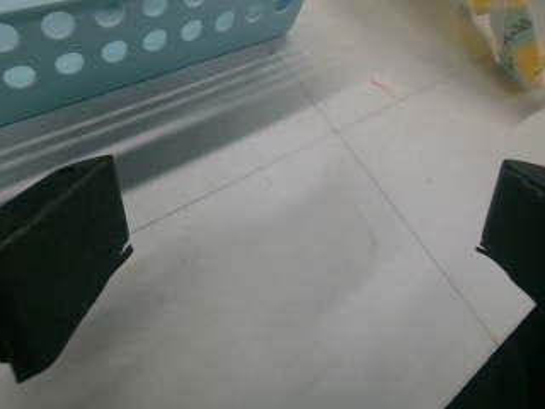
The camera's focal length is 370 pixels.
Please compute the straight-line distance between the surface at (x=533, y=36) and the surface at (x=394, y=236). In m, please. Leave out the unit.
0.139

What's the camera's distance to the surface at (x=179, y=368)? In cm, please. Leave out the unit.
11.3

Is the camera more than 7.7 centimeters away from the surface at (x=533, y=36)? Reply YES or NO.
YES

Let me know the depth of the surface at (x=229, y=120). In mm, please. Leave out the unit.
155

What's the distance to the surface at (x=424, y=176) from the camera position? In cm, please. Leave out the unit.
16.8

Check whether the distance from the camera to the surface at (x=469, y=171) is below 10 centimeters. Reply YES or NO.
NO

